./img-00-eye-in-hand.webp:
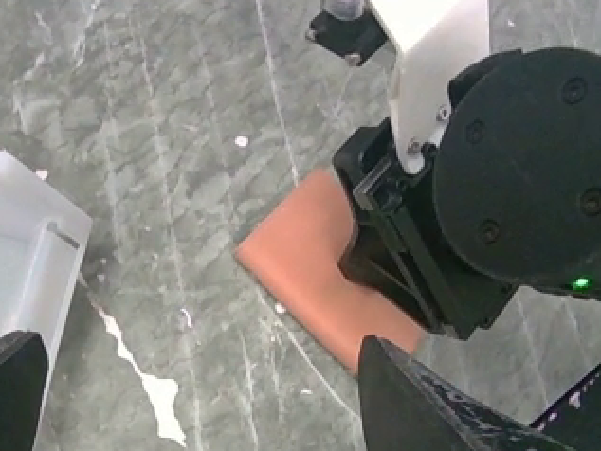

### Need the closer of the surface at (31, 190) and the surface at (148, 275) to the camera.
The closer one is the surface at (31, 190).

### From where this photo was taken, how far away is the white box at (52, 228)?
Maybe 31.7 centimetres.

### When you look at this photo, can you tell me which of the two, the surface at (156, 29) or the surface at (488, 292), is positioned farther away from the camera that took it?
That would be the surface at (156, 29).

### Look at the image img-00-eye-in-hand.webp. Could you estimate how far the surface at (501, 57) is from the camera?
The depth is 20.3 centimetres.

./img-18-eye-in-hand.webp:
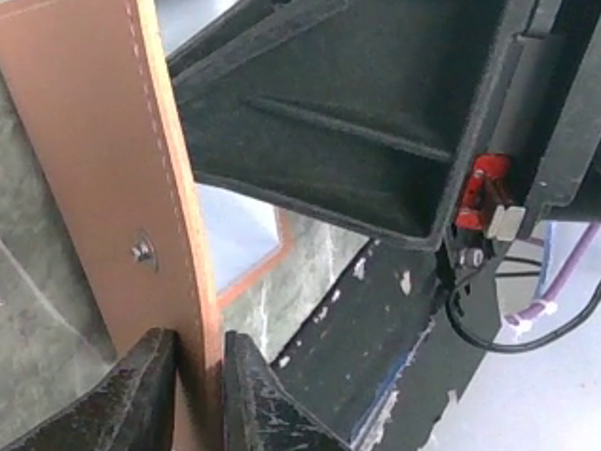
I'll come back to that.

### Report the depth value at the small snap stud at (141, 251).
That's 14.2 centimetres.

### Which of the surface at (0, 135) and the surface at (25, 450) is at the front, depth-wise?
the surface at (25, 450)

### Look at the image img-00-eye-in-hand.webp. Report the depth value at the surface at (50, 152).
It's 37.2 centimetres away.

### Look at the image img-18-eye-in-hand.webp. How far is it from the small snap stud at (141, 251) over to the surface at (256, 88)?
The distance is about 4.9 centimetres.

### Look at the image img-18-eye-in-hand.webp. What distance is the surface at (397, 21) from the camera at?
The surface at (397, 21) sits about 15.9 centimetres away.

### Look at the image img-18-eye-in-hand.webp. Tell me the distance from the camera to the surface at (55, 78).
Estimated at 14.5 centimetres.

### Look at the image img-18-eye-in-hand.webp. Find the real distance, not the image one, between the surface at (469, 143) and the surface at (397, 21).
About 2.9 centimetres apart.

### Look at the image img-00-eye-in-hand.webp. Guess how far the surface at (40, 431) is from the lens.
Roughly 33.0 centimetres.

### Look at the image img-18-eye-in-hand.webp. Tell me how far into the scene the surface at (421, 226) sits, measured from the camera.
I'd estimate 17.6 centimetres.

